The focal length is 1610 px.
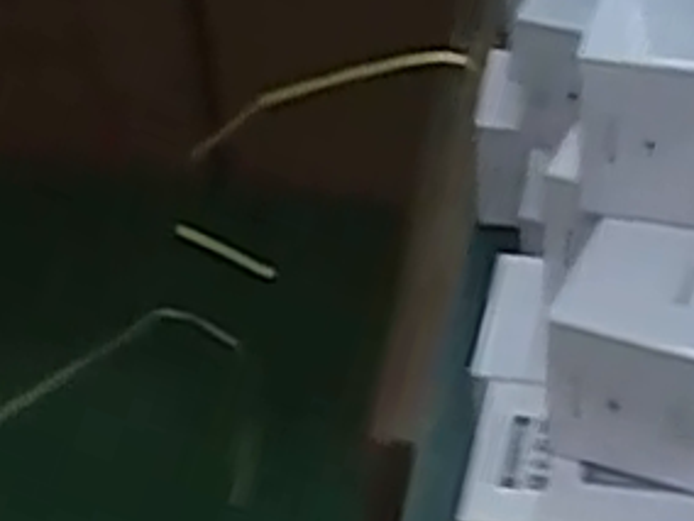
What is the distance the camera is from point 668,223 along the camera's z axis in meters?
0.57

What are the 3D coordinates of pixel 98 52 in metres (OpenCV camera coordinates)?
(-0.311, -0.261, 2.088)

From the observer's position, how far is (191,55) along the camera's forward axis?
79.98 inches

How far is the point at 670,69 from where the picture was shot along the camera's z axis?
53.5cm

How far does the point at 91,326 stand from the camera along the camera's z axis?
2.83 m

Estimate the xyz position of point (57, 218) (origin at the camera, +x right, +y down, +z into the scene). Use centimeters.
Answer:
(-48.1, -6.7, 275.0)

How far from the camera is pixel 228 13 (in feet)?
6.39

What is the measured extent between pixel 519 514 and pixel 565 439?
1.31 inches

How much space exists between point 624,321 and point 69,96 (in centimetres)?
173.0

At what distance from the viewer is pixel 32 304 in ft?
9.38

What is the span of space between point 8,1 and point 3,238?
75.9cm

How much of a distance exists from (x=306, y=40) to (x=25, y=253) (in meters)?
1.04

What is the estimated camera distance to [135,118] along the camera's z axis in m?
2.15

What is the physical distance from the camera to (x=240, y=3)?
1937 millimetres

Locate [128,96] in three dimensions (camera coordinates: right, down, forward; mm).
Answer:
(-280, -210, 2129)

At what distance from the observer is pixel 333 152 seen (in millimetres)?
1921

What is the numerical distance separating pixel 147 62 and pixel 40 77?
0.21 metres
